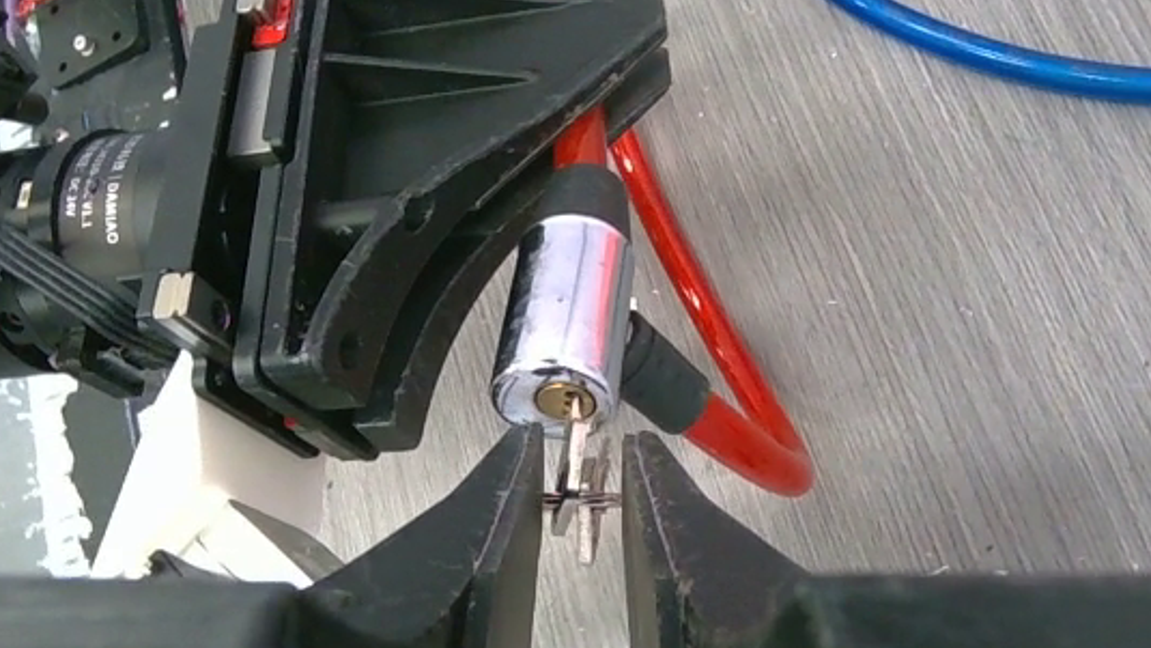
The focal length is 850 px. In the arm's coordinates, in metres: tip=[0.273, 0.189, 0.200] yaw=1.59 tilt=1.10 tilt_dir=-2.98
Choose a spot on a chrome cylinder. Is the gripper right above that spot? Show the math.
Chrome cylinder: at (558, 362)
Spot straight below the gripper: (580, 446)
Error right in the picture ≈ -0.004 m
Error up in the picture ≈ 0.015 m
Picture right, in the arm's axes = (cos(yaw), sin(yaw)) = (cos(1.59), sin(1.59)) = (-0.019, 1.000)
Picture up, in the arm's axes = (-sin(yaw), cos(yaw)) = (-1.000, -0.019)
Move = error right × picture right + error up × picture up = -0.004 × (-0.019, 1.000) + 0.015 × (-1.000, -0.019) = (-0.015, -0.004) m
New position = tip + move = (0.273, 0.189) + (-0.015, -0.004) = (0.258, 0.185) m
Length of the move = √((-0.015)² + (-0.004)²) = 0.016 m
Lined up (within 0.02 m)? 0.016 < 0.02, so yes
